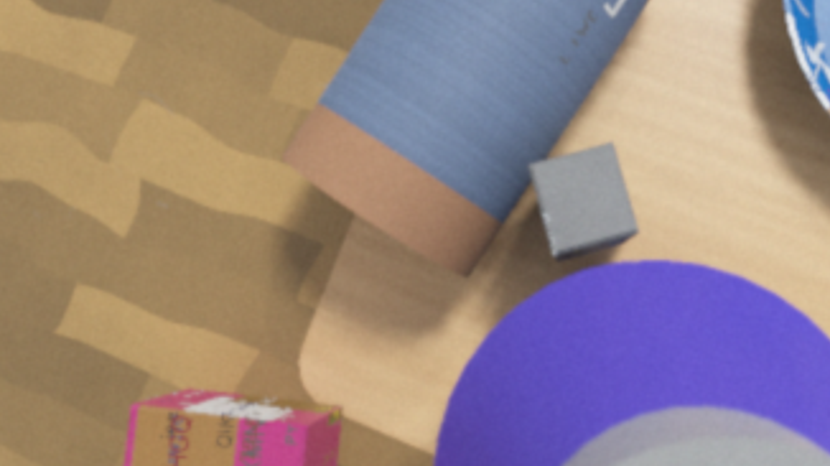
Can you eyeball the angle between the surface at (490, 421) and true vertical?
25°.

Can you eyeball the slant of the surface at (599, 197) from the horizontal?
0°.

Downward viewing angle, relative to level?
79°.

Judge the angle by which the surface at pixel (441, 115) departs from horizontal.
13°.

